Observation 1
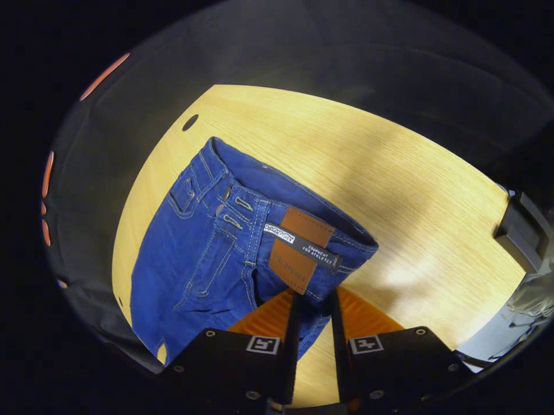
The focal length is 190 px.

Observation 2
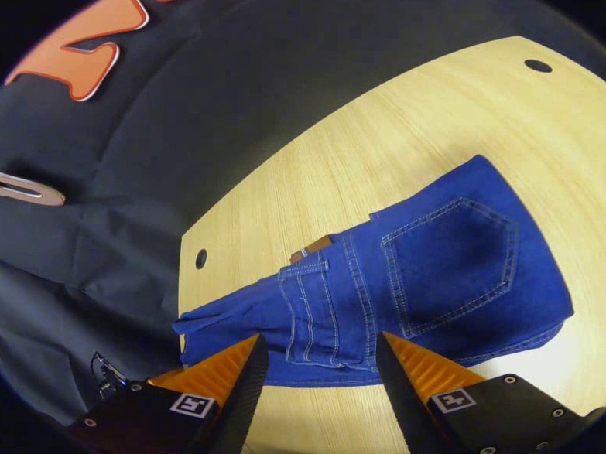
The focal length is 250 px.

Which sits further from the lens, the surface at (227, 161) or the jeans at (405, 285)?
surface at (227, 161)

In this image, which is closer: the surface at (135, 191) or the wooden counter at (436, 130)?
wooden counter at (436, 130)

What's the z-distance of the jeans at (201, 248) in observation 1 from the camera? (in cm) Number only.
20.2

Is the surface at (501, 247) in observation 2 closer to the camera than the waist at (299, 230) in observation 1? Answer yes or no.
No.

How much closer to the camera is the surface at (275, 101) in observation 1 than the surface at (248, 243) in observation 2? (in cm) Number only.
22.6

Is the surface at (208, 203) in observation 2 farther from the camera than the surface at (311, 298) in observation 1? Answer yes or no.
Yes.

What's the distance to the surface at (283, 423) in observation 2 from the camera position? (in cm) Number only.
25.3

